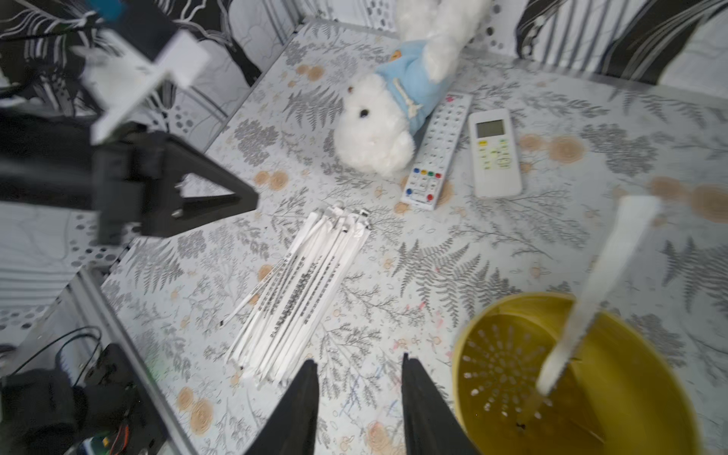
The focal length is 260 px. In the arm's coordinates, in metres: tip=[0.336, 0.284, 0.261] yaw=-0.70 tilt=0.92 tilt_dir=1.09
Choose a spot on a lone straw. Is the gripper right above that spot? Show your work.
Lone straw: pixel (598, 283)
Where the gripper would land: (416, 358)
Offset right in the picture ≈ 0.114 m
Offset up in the picture ≈ 0.040 m
Picture right, in the arm's axes = (cos(yaw), sin(yaw)) = (cos(-0.70), sin(-0.70)) = (0.765, -0.644)
Picture up, in the arm's axes = (-sin(yaw), cos(yaw)) = (0.644, 0.765)
Move = offset right * picture right + offset up * picture up = 0.114 * (0.765, -0.644) + 0.040 * (0.644, 0.765) = (0.113, -0.043) m
Goal = tip + move = (0.336, 0.284) + (0.113, -0.043) = (0.449, 0.241) m
Length of the move = sqrt(0.113^2 + (-0.043)^2) = 0.121 m
Lined up (within 0.02 m)? 0.121 >= 0.02, so no
